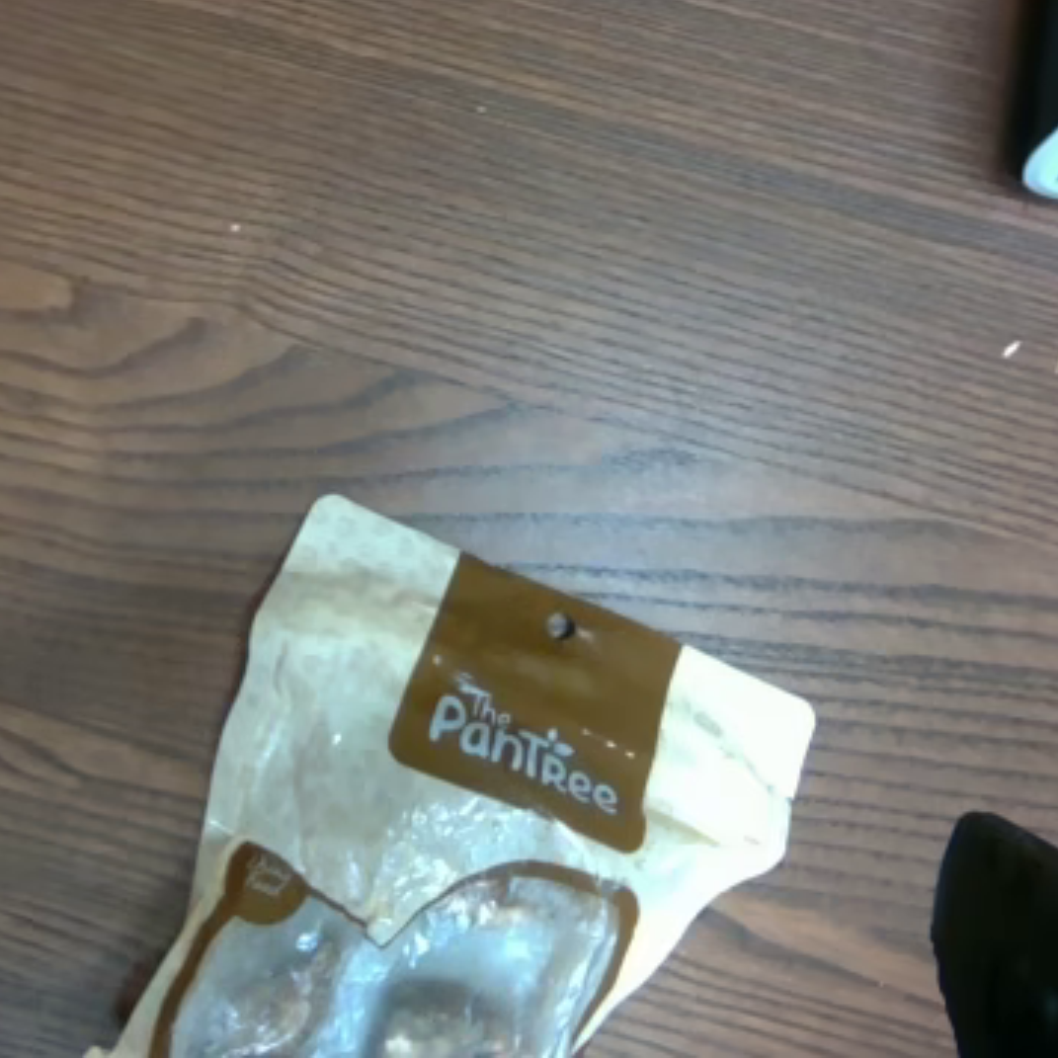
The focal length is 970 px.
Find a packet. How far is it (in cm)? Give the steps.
Location: (508, 774)
Edge pixels: (215, 774), (681, 933)
Size in pixels = √((681 − 215)² + (933 − 774)²) = 492 px
True size ≈ 13.9 cm
Distance = focal length × true size ÷ size in pixels = 970 × 13.9 ÷ 492 = 27.4 cm
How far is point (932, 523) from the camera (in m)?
0.287
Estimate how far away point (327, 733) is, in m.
0.276
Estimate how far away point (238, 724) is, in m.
0.276
